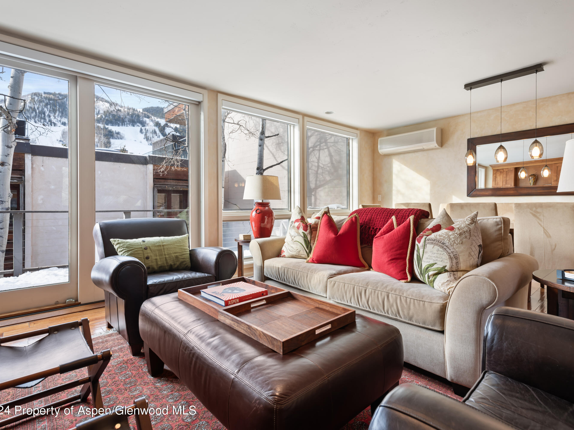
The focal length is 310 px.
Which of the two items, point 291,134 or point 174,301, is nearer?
point 174,301

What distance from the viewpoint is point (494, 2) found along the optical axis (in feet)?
7.12

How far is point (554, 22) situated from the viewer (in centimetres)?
238

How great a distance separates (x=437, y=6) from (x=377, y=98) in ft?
6.12

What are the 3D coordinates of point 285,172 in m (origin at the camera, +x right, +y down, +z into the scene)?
(-0.02, -0.66, 4.84)

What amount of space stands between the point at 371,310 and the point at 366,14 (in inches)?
83.8

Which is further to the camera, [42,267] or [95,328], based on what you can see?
[42,267]

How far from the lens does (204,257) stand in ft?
8.27

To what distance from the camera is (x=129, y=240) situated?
2.41 m

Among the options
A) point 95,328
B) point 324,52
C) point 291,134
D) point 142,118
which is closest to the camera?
point 95,328

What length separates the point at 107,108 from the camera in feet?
10.7

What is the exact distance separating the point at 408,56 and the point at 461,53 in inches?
18.9

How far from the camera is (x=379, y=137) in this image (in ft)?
19.4

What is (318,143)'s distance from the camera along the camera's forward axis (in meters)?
5.28

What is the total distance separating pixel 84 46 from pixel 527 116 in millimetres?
5201

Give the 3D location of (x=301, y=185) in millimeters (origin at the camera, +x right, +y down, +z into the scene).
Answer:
(236, -464, 4847)

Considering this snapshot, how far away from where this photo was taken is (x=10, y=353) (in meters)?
1.29

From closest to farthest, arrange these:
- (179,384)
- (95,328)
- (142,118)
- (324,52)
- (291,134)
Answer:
1. (179,384)
2. (95,328)
3. (324,52)
4. (142,118)
5. (291,134)

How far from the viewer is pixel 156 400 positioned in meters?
1.52

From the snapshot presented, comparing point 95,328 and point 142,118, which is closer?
point 95,328

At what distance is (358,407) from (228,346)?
51 cm

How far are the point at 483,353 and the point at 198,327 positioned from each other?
1109mm

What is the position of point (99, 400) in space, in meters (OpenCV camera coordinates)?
(-0.78, 0.77, 1.32)
